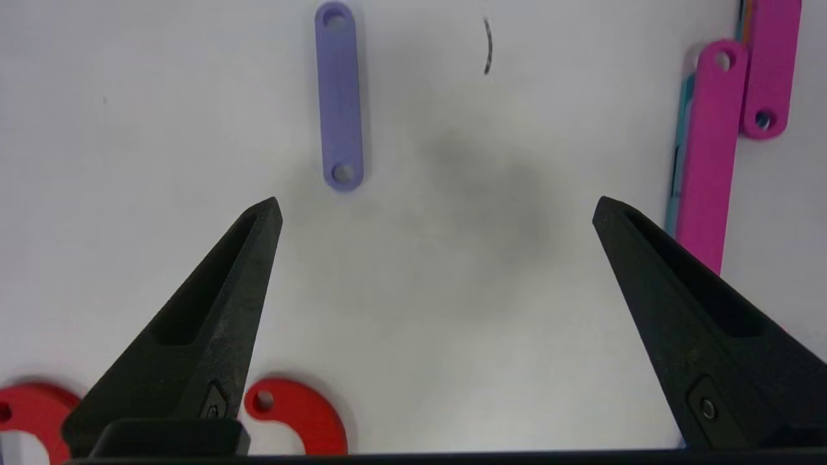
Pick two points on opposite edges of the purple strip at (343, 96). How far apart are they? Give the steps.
Physical size ~ 1.9 cm
Endpoints: (319, 98), (359, 95)
Size in the image = sqrt((359 - 319)**2 + (98 - 95)**2) = 40 px
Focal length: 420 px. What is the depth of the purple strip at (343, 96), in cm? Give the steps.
Distance = focal length * physical size / size in the image = 420 * 1.9 / 40 = 19.9 cm
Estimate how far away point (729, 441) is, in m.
0.071
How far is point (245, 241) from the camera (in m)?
0.099
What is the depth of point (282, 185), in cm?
20.0
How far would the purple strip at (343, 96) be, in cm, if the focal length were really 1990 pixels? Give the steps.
Distance = focal length * physical size / size in the image = 1990 * 1.9 / 40 = 94.5 cm
